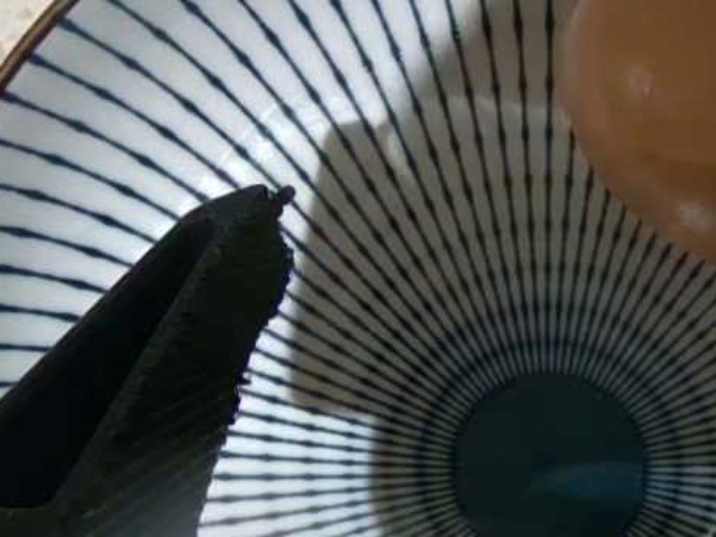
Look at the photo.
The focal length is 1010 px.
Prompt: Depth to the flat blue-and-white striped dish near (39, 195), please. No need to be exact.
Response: 15 centimeters.

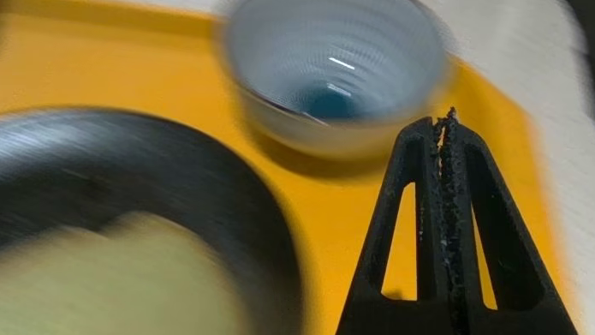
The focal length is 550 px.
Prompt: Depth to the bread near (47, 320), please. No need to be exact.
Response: 22 centimeters.

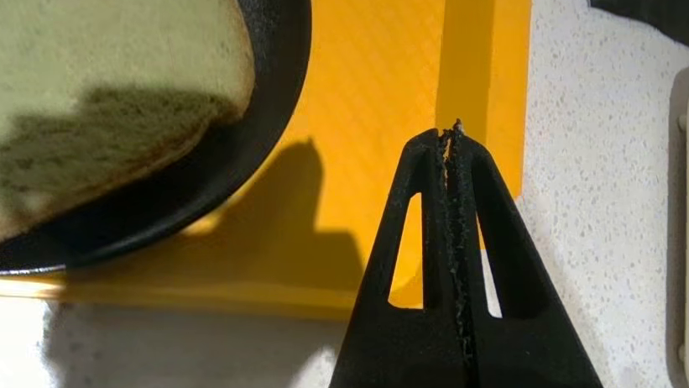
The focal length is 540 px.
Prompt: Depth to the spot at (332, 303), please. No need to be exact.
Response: 23 centimeters.

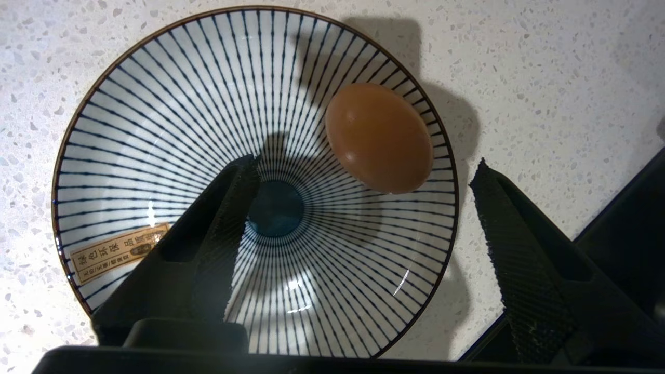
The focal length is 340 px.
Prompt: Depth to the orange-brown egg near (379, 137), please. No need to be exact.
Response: 15 centimeters.

